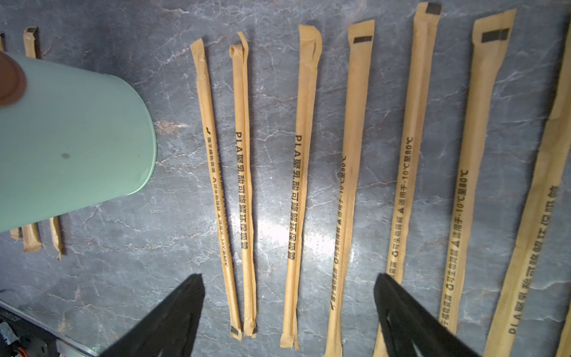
How far should the end effector advance along its axis to be level with the pale mint-green storage container located at [78, 140] in centimetres? Leave out the unit.

5.8

teleop check: sideways distance from claw to the pale mint-green storage container located at [78, 140] in centimetres? Leave out the unit. Count left as positive.

13.3

